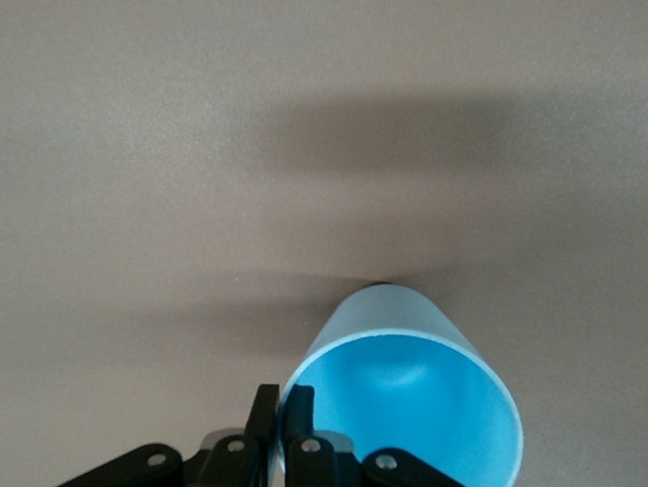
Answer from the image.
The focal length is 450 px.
What's the camera depth reading for the cup @ (403,402)?
Answer: 21.2 centimetres
how about pixel (72,168), is it farther than 16 centimetres from the camera
Write 1 for yes and 0 for no.
Answer: 1
Depth of pixel (572,144) from the viewer?
Answer: 20.1 centimetres
